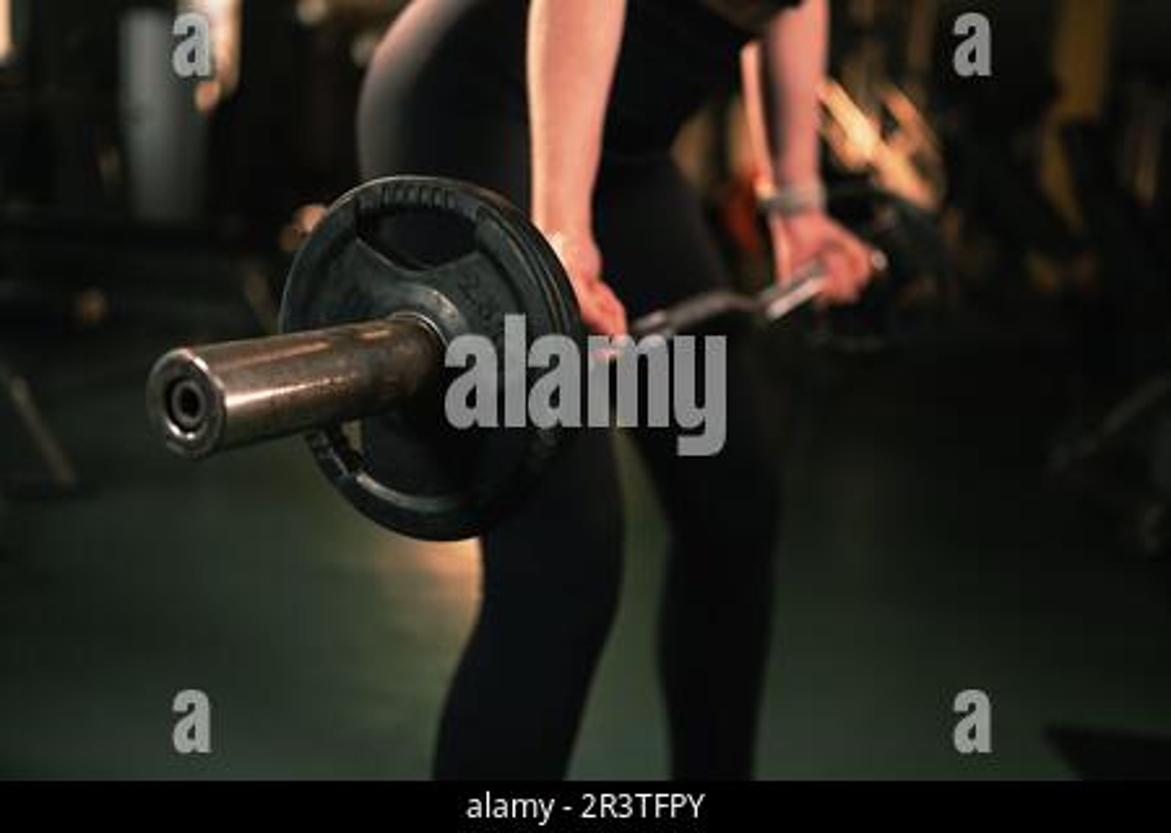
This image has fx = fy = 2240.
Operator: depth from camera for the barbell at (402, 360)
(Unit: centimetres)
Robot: 174.3
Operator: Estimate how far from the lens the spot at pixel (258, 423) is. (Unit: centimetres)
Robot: 160.7
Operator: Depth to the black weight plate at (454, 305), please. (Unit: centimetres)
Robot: 180.1
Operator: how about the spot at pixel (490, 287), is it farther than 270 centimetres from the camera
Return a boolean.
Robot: false
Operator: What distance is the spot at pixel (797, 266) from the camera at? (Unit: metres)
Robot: 2.623
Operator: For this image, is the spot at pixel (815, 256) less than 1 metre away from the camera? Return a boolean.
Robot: false
